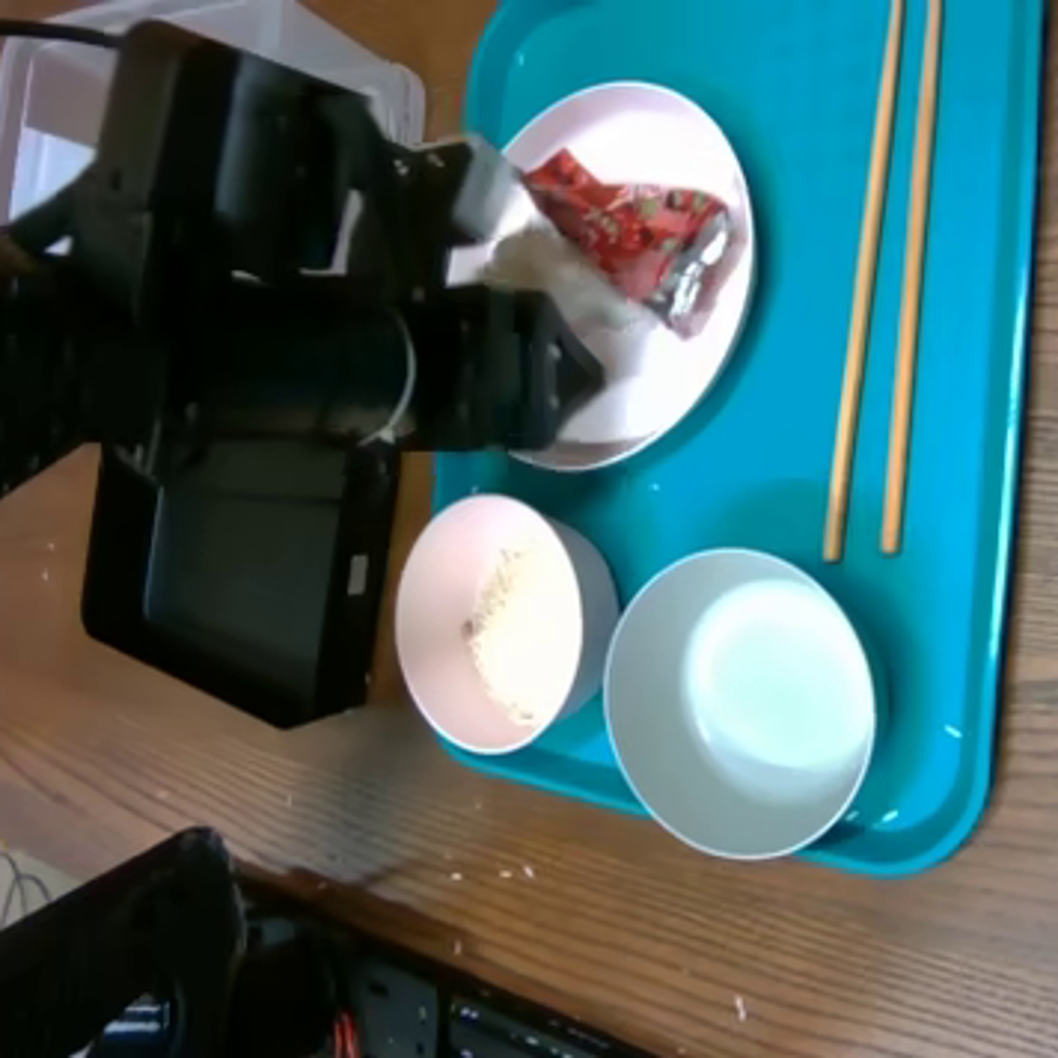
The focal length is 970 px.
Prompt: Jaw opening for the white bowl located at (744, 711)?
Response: The real-world width of the white bowl located at (744, 711) is close to 111 mm.

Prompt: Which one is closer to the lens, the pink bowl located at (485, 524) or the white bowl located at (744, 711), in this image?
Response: Of the pink bowl located at (485, 524) and the white bowl located at (744, 711), the one in front from the camera's view is the white bowl.

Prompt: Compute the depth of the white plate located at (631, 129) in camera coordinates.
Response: The distance from the camera to the white plate located at (631, 129) is 459 mm.

